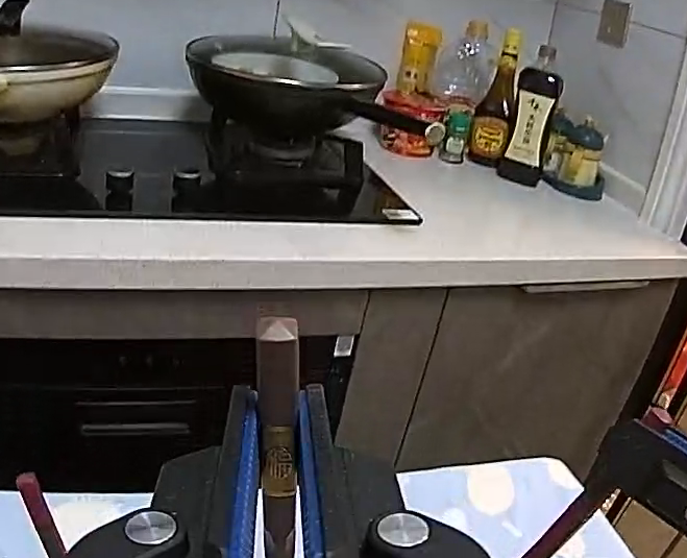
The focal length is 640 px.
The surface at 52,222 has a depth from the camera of 73.4 cm.
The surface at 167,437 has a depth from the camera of 86.4 cm.
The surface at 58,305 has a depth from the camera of 70.4 cm.
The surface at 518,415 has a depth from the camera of 109.0 cm.
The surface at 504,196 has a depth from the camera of 112.7 cm.
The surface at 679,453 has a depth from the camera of 14.6 cm.
